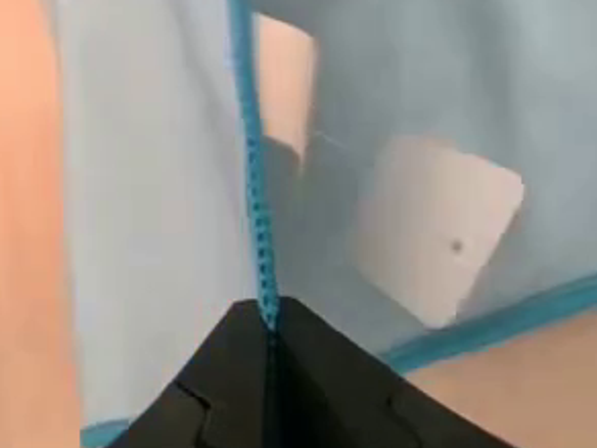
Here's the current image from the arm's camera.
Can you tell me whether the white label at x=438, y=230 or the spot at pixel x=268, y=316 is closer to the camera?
Closer: the spot at pixel x=268, y=316
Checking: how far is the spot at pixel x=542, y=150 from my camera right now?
Approximately 16.3 centimeters.
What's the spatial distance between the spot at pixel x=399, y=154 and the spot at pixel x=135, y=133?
I get 8.3 centimeters.
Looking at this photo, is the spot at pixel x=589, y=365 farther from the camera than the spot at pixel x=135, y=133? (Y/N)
N
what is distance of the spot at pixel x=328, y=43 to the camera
Close to 18.7 centimeters.
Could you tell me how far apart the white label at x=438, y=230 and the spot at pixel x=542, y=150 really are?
Straight line: 3.0 centimeters.
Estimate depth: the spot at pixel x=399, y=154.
The spot at pixel x=399, y=154 sits about 17.8 centimeters away.
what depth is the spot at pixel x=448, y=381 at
Maybe 17.3 centimeters.
